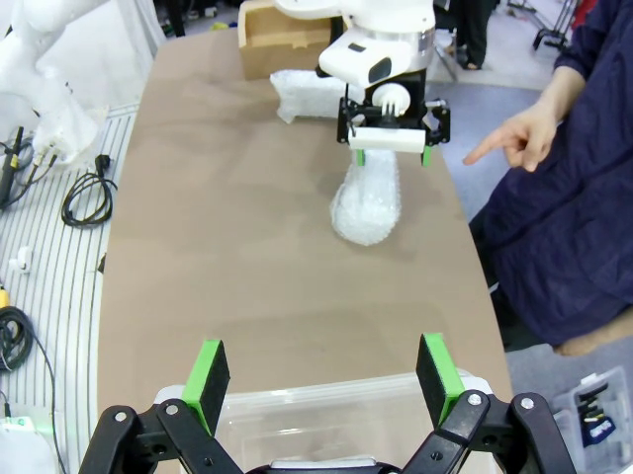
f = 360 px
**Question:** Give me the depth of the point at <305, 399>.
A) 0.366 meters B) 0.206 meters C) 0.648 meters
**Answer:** A

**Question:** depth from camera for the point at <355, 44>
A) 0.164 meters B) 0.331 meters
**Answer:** B

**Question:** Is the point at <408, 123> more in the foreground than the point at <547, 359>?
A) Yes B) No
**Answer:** A

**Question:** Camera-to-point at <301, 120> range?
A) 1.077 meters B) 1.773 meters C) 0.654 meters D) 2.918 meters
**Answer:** C

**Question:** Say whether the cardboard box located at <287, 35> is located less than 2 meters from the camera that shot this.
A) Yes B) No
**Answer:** A

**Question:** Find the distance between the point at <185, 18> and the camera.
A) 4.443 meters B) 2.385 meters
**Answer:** B

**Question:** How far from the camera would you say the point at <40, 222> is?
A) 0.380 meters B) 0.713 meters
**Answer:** B

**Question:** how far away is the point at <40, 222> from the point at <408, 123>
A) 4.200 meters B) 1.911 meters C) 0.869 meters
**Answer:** C

